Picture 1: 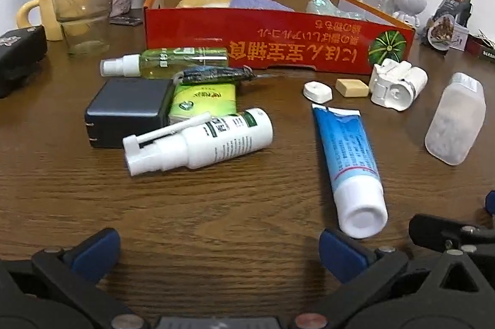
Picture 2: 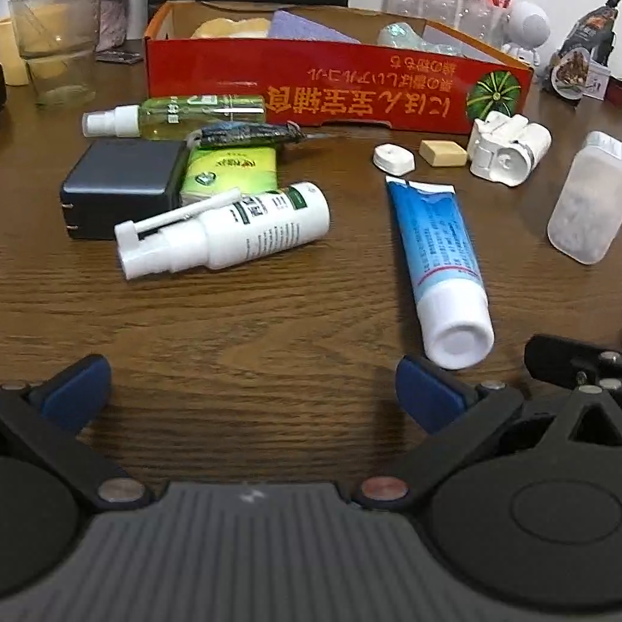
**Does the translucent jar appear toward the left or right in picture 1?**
right

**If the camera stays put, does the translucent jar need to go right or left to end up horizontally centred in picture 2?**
left

